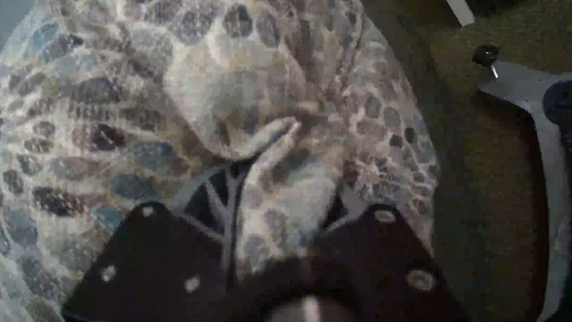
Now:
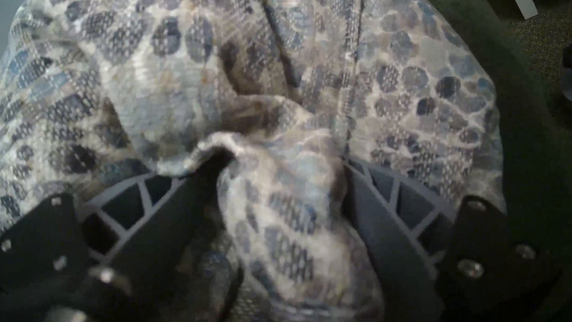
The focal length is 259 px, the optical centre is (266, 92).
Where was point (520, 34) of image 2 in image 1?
[455, 40]
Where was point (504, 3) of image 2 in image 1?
[449, 12]
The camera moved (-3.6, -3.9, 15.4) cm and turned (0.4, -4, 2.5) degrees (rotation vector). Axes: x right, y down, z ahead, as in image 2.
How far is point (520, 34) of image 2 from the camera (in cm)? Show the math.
In image 1: (455, 40)
Lens distortion: too large to triangulate
Depth by eye ≈ 64.0 cm
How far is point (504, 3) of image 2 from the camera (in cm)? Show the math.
In image 1: (449, 12)
Lens distortion: too large to triangulate
Depth by eye ≈ 73.5 cm
